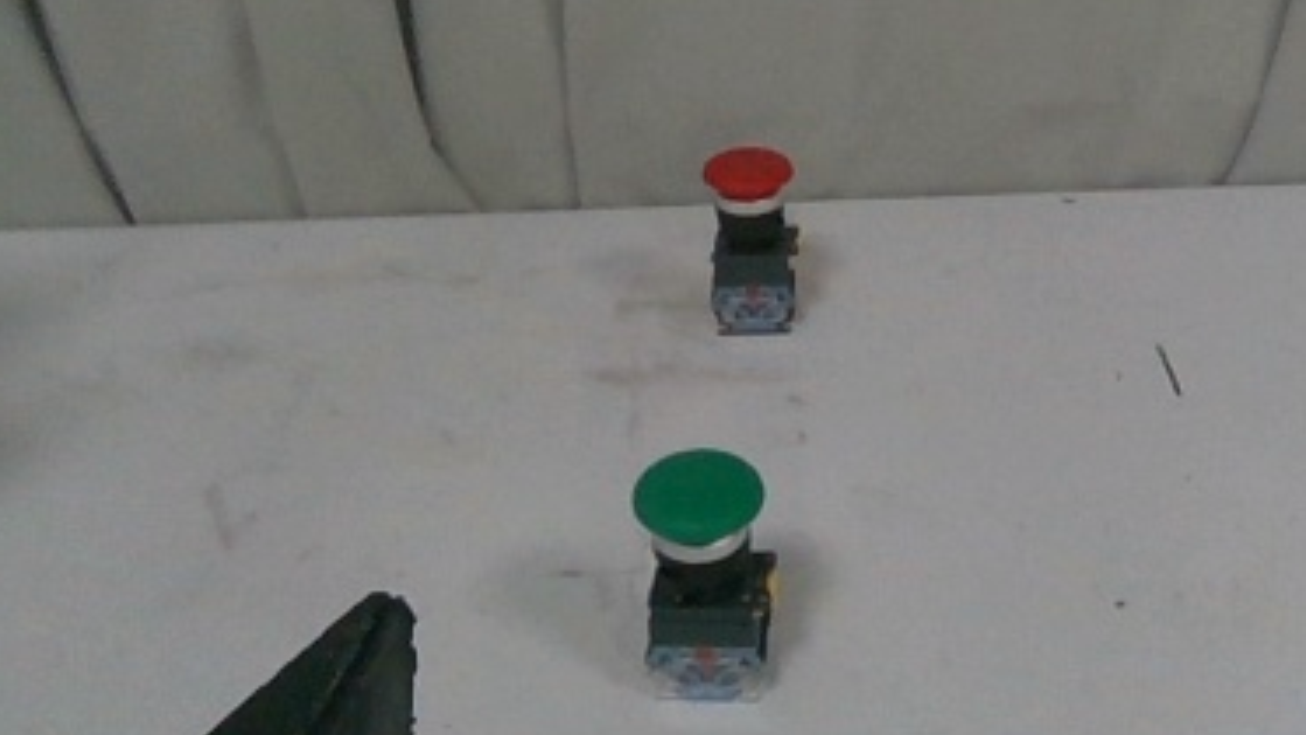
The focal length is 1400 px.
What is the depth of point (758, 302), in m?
0.600
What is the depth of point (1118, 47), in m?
0.657
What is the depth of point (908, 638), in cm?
45.0
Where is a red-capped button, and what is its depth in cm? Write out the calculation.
Position in the image: (740, 173)
Edge pixels: (705, 175), (793, 175)
Size in pixels = 793 - 705 = 88 px
Physical size ~ 3.6 cm
Depth = focal length * physical size / size in pixels = 1400 * 3.6 / 88 = 57.3 cm
